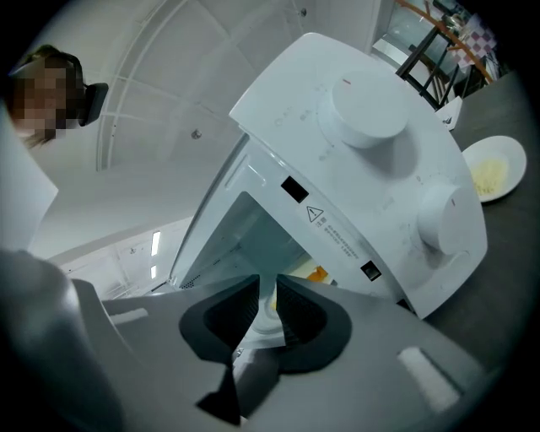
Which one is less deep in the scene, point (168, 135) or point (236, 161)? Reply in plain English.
Point (236, 161), I think.

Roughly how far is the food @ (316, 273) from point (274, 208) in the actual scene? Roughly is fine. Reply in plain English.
~13 cm

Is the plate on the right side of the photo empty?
No, it isn't empty.

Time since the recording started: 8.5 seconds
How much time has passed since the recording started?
8.5 seconds have passed since the recording started.

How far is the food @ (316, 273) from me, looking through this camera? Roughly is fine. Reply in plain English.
Looks like 17 cm.

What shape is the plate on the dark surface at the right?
Round

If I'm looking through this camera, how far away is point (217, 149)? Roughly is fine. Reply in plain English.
Its depth is about 303 cm.

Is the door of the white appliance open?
Yes, it is open.

